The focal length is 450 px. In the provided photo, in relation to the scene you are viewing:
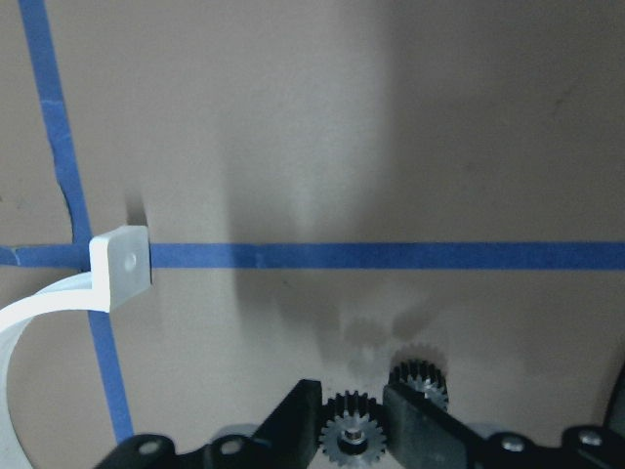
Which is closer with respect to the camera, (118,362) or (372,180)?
(372,180)

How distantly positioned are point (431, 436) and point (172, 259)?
0.112 metres

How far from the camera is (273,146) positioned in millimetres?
155

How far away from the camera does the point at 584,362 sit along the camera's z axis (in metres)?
0.161

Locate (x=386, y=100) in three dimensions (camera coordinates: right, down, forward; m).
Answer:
(0.023, -0.044, 0.146)

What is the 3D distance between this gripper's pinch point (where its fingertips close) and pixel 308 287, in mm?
42

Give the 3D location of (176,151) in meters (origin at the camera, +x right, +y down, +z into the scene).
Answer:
(-0.049, -0.030, 0.161)

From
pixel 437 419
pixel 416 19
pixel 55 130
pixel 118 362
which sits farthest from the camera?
pixel 118 362

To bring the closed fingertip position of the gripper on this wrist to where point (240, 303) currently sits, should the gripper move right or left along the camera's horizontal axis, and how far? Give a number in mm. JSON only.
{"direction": "left", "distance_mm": 41}

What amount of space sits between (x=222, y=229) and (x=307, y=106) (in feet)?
0.177

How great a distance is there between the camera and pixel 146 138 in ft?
0.530

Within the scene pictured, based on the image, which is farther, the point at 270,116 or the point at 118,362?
the point at 118,362

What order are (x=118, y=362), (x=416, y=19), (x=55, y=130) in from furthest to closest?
(x=118, y=362) > (x=55, y=130) > (x=416, y=19)

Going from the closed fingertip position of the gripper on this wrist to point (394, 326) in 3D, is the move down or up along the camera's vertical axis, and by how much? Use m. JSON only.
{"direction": "up", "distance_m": 0.024}

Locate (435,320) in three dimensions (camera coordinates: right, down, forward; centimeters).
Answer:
(4.4, 3.1, 16.5)

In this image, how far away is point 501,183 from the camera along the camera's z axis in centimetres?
14.8

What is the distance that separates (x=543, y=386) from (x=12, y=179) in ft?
0.708

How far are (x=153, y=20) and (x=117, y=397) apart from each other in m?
0.154

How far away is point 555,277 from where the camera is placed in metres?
0.154

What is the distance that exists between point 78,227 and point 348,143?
0.110 metres

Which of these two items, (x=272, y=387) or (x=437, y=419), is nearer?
(x=437, y=419)

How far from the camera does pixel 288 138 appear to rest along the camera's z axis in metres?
0.154

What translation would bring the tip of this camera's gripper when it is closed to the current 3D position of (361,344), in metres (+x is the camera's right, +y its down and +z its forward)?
(0.005, -0.016, 0.012)

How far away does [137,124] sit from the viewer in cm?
16.0

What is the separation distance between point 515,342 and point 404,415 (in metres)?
0.064

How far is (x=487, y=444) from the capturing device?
4.06 inches

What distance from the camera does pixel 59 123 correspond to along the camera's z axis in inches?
6.49
